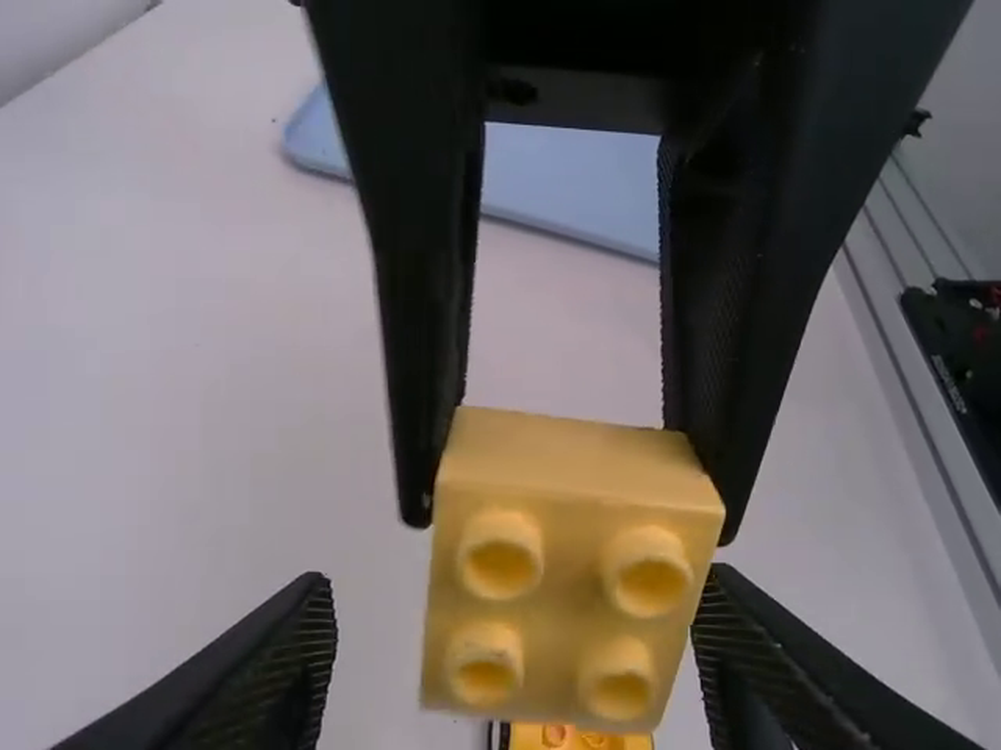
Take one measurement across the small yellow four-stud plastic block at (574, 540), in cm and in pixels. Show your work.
True span ≈ 3.9 cm
Edge pixels: (553, 720), (589, 422)
Apparent span = sqrt((589 - 553)^2 + (720 - 422)^2) = 300 px
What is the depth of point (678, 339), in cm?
9.2
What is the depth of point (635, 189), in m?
0.545
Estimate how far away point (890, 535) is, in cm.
36.8
